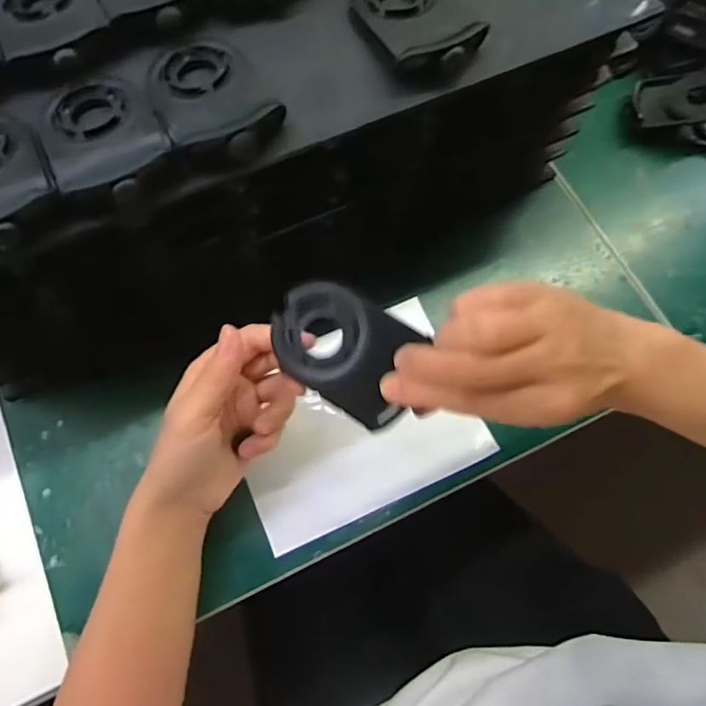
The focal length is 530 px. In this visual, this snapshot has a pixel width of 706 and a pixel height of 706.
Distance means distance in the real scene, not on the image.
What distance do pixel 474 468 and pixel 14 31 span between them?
387 millimetres

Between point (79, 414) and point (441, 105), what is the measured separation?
0.333 metres

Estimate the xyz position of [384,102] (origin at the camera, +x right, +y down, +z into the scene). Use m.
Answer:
(0.018, -0.139, 0.294)

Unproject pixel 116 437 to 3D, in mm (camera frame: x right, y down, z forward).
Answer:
(-177, 63, 398)

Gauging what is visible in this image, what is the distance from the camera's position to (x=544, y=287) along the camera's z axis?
0.254 m

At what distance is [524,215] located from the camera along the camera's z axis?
0.447m

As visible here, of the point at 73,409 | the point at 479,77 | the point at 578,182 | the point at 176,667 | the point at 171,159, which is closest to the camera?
the point at 171,159

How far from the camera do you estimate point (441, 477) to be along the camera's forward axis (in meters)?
0.378

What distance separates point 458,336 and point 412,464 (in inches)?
6.62

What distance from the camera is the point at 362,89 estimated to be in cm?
29.5

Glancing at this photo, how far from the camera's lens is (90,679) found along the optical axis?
29.9 centimetres

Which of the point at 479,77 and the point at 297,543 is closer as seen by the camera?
the point at 479,77

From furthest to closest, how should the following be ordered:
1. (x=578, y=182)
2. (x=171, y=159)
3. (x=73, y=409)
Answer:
(x=578, y=182) → (x=73, y=409) → (x=171, y=159)

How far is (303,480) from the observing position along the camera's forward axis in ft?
1.264

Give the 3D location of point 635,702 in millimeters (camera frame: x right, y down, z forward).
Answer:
(166, 205, 312)

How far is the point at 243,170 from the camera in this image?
0.947 feet

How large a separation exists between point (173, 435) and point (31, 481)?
164 millimetres

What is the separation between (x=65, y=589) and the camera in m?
0.363

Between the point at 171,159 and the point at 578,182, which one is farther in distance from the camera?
the point at 578,182

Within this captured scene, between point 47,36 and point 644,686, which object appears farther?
point 644,686

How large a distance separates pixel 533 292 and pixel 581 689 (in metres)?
0.282

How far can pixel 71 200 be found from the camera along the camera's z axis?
25.6cm

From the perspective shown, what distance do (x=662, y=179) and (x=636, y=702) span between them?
40.7 cm
